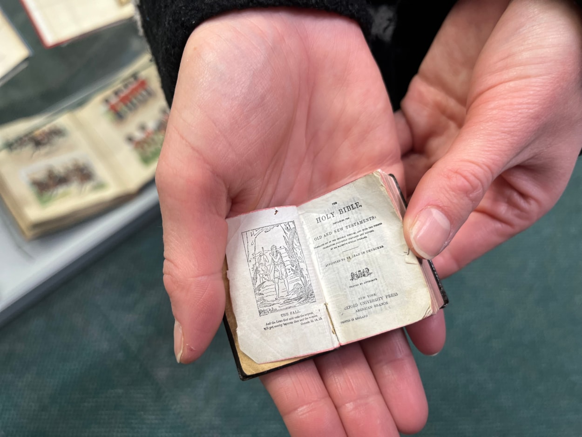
depth of the open book located at (x=323, y=275)
=> 166mm
Estimate the camera's range to the book page located at (x=364, y=260).
=> 161mm
What's the range from the camera to point (x=553, y=109)?
=> 165mm
From this vantage point, how far off is point (x=370, y=267)?
=> 160mm
